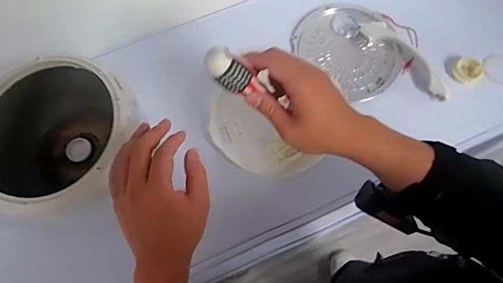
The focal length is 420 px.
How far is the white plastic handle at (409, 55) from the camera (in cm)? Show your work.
Edge pixels: (364, 22), (447, 99)
True span ≈ 19.7 cm
Apparent span = √((447 - 364)² + (99 - 22)²) = 113 px
Distance from the camera = focal length · true span / apparent span = 420 · 19.7 / 113 = 73.2 cm
